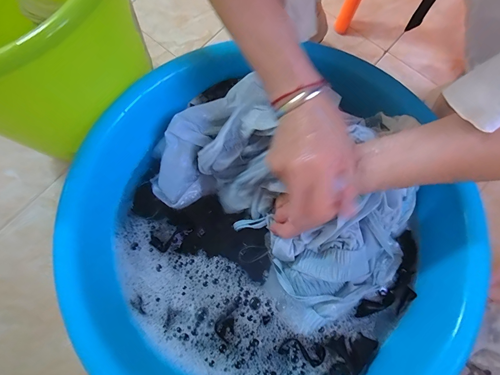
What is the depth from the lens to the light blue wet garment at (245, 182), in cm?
36.5
